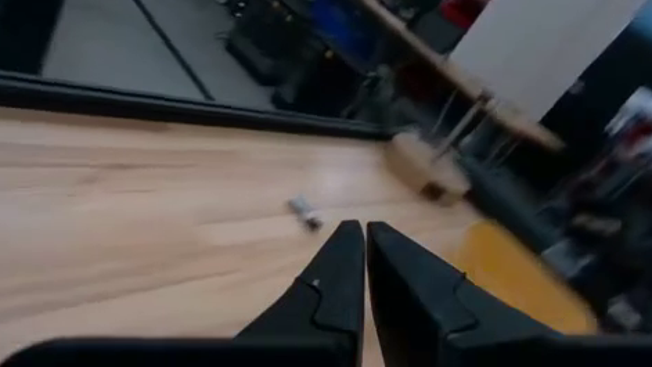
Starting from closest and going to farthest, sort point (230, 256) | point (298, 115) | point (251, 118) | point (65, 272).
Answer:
point (65, 272) → point (230, 256) → point (251, 118) → point (298, 115)

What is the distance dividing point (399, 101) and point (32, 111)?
10.266 feet

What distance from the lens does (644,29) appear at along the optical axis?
310.1 cm

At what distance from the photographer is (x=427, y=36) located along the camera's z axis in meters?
3.01

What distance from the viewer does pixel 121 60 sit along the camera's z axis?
2.17 metres

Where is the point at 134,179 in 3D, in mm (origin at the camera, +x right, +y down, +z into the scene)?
(-150, -4, 349)

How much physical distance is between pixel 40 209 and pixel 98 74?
1.95m

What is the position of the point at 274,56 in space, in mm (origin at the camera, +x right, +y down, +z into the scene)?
(-333, -828, 2873)

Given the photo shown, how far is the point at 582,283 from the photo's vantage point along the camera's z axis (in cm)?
64.7

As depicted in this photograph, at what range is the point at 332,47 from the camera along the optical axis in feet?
8.41

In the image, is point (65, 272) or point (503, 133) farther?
point (503, 133)

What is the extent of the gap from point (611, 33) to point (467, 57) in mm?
169

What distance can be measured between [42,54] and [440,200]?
1.05 m

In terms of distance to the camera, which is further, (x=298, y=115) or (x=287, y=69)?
(x=287, y=69)

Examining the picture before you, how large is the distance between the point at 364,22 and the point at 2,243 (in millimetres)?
3233

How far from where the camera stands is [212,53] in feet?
9.50

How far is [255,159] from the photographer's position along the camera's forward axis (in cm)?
47.2

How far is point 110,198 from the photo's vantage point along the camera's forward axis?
320 mm

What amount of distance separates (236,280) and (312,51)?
246.7cm

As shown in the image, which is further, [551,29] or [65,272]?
[551,29]

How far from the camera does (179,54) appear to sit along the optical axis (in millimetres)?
2583

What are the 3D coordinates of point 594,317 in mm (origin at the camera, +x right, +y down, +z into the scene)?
(375, 187, 633)

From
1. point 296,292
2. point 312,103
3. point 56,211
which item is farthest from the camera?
point 312,103
